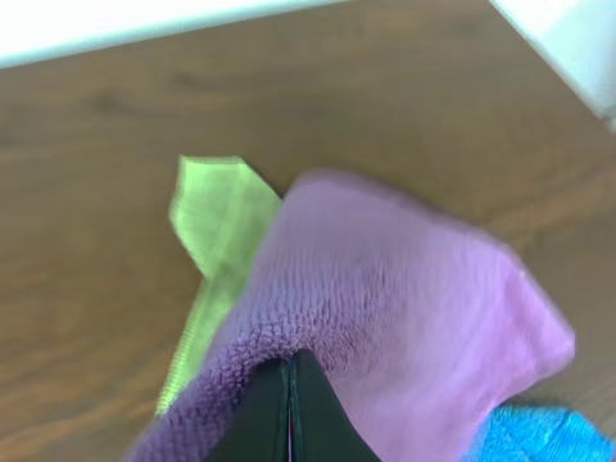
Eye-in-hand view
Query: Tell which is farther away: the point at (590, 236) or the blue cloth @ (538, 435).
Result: The point at (590, 236) is more distant.
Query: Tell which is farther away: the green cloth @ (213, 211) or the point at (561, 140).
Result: The point at (561, 140) is more distant.
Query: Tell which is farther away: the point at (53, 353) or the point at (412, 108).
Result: The point at (412, 108) is more distant.
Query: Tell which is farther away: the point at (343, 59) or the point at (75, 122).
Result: The point at (343, 59) is more distant.
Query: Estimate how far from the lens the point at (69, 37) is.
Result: It's about 393 mm away.
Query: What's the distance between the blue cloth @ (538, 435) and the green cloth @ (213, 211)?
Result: Just about 270 mm.
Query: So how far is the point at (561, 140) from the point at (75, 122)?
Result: Roughly 454 mm.
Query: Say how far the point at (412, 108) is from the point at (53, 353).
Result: Roughly 367 mm in a straight line.
